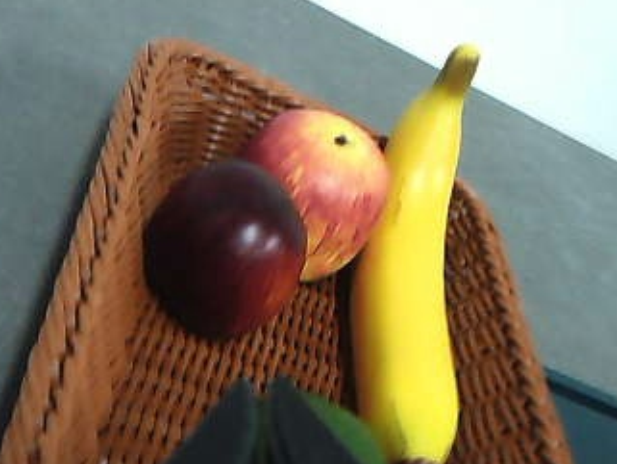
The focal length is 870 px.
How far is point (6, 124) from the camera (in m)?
0.405
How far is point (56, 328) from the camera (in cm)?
24.6
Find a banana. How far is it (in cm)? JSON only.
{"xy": [398, 322], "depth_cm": 35.7}
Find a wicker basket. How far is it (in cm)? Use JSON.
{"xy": [118, 384], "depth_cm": 31.3}
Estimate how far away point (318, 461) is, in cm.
9.5
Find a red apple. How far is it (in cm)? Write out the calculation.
Position in the image: (327, 162)
Endpoints: (291, 111), (358, 251)
Span in the image = √((358 - 291)² + (251 - 111)²) = 155 px
Physical span ≈ 6.9 cm
Distance = focal length · physical span / span in the image = 870 · 6.9 / 155 = 38.7 cm
